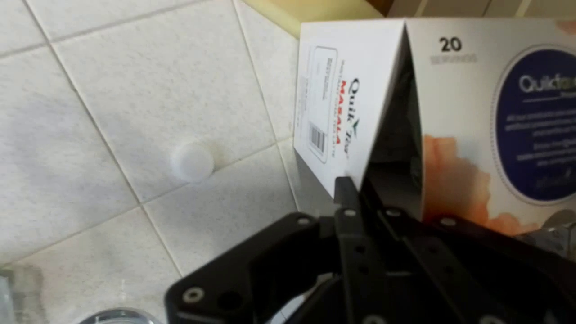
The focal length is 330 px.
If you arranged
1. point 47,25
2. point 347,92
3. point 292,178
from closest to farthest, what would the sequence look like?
point 347,92 → point 47,25 → point 292,178

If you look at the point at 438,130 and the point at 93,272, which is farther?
the point at 93,272

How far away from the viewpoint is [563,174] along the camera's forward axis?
134 mm

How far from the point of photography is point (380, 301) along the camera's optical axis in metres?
0.075

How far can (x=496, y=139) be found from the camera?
0.125 metres

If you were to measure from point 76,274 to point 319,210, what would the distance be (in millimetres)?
196

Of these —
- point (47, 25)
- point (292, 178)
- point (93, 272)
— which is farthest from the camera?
point (292, 178)

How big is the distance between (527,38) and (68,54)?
0.227 m

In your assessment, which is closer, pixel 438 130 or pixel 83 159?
pixel 438 130

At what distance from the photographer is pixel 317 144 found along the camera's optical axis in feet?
0.658

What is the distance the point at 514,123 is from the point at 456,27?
4.3cm

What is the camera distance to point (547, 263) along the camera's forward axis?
0.321 ft

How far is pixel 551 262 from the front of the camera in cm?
9.8

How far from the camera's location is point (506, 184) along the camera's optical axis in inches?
5.06

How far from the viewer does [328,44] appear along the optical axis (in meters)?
0.182

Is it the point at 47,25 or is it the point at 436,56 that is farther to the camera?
the point at 47,25

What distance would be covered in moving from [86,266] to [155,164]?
8.7 cm

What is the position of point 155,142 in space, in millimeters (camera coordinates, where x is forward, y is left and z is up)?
(226, 93, 14)

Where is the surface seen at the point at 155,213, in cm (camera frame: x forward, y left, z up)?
(24.2, 9.9, -3.7)

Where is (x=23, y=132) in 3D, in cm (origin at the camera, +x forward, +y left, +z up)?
(19.2, 15.5, 1.8)

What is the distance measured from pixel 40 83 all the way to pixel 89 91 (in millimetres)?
24

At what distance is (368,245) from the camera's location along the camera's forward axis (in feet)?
0.327

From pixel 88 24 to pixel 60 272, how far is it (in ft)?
0.538
